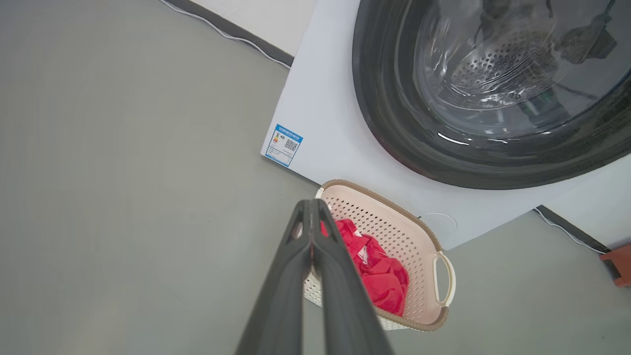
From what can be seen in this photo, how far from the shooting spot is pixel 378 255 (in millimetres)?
503

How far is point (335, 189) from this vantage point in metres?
0.479

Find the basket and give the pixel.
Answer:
(395, 222)
